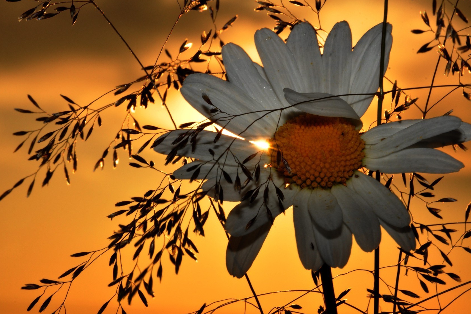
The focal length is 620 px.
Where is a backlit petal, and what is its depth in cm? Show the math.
Pixel: (414, 161)
Endpoints: (362, 161), (462, 163)
Size in the image = √((462 - 362)² + (163 - 161)²) = 100 px
Real size ≈ 1.5 cm
Distance = focal length × real size / size in the image = 620 × 1.5 / 100 = 9.3 cm
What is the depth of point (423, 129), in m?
0.09
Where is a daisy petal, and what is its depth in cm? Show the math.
Pixel: (204, 145)
Endpoints: (155, 146), (259, 148)
Size in the image = √((259 - 155)² + (148 - 146)²) = 104 px
Real size ≈ 1.8 cm
Distance = focal length × real size / size in the image = 620 × 1.8 / 104 = 10.7 cm
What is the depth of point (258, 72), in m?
0.11
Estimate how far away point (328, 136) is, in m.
0.11
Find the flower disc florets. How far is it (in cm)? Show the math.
Pixel: (316, 150)
Endpoints: (271, 150), (363, 152)
Size in the image = √((363 - 271)² + (152 - 150)²) = 92 px
Real size ≈ 1.6 cm
Distance = focal length × real size / size in the image = 620 × 1.6 / 92 = 10.8 cm
